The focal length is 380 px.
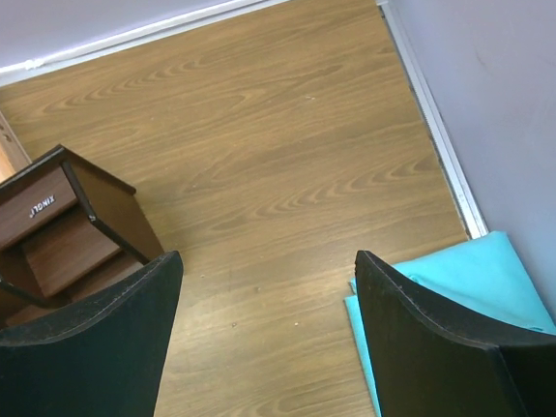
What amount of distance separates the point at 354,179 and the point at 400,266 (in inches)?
4.62

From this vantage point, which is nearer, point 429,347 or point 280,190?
point 429,347

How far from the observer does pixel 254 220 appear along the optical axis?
0.460 meters

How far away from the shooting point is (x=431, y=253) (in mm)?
420

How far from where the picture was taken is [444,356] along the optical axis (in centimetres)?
6.7

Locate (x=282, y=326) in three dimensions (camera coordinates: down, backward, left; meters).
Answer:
(0.131, -0.422, -0.005)

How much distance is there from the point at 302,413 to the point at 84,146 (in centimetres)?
43.7

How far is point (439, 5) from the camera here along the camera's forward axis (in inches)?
17.63

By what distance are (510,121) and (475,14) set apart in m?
0.117

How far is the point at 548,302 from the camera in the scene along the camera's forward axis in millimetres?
381

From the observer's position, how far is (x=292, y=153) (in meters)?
0.477

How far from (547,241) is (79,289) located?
1.607 feet

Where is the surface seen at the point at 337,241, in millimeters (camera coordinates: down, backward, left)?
(38, -439, -69)

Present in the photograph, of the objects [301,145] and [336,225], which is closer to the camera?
[336,225]

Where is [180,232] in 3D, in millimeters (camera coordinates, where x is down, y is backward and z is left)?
(30, -469, 120)

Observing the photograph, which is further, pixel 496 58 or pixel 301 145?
pixel 301 145

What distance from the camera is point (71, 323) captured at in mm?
81

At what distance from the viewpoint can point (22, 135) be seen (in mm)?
541

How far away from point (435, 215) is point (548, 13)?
8.45 inches

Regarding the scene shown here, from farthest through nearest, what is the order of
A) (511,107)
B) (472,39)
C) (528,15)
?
(472,39) > (511,107) > (528,15)

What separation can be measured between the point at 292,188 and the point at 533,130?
25.4 cm

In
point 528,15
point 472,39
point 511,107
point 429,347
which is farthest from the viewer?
point 472,39

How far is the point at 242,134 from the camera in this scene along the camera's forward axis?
0.494 m
